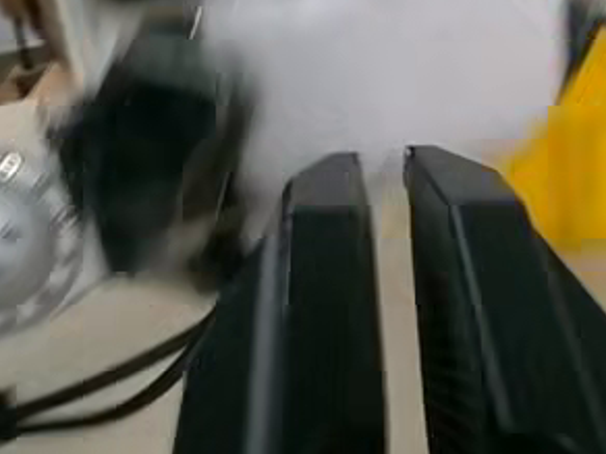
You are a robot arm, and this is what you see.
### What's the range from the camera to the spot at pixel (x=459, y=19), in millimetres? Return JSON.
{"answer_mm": 117}

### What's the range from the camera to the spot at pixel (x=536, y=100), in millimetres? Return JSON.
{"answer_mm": 133}

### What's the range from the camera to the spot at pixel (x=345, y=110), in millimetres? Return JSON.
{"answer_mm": 127}

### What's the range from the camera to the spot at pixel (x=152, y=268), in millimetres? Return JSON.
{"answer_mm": 183}

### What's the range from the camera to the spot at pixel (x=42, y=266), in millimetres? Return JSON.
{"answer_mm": 253}

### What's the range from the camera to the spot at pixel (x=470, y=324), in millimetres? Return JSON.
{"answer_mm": 66}

